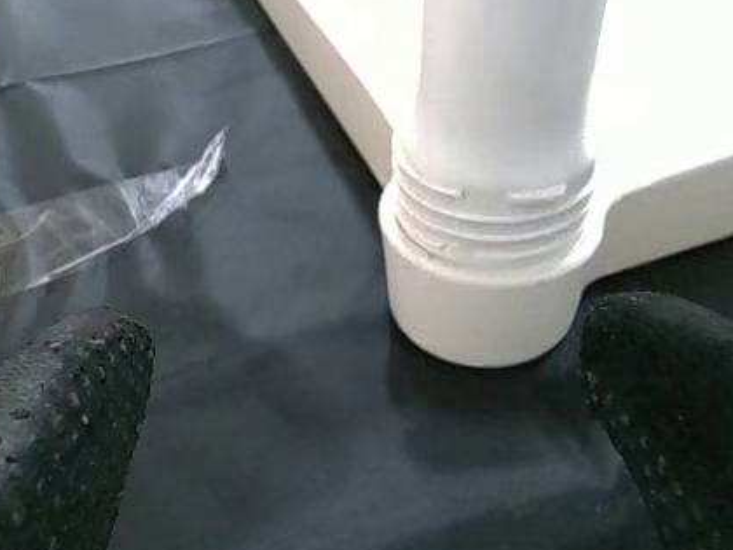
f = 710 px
- Find the distance between the surface at x=470, y=531 and the camera. Use millimetres. A rough figure will do. Answer in a sentence.
- The range from the camera to the surface at x=470, y=531 is 162 mm.
- When you look at this picture and think about how far things are from the camera, which would you say is nearer, the surface at x=255, y=234 or the surface at x=383, y=426? Answer in a sentence.
- In the comparison between the surface at x=255, y=234 and the surface at x=383, y=426, the closer to the camera is the surface at x=383, y=426.
- Would the surface at x=60, y=51 be more than 200 mm from the camera in this shot? True or false?
- True.
- Looking at this photo, what's the depth of the round socket at x=487, y=280, in millimetres? A rough figure will do. Answer in a sentence.
- The round socket at x=487, y=280 has a depth from the camera of 171 mm.
- What's the depth of the surface at x=709, y=439 in this frame, in millimetres? A rough figure will do. Answer in a sentence.
- Relative to the camera, the surface at x=709, y=439 sits at a depth of 77 mm.
- Tell me the distance from the camera to the surface at x=430, y=493. Use millimetres. A rough figure will do. Answer in a sentence.
- The image puts the surface at x=430, y=493 at a depth of 168 mm.
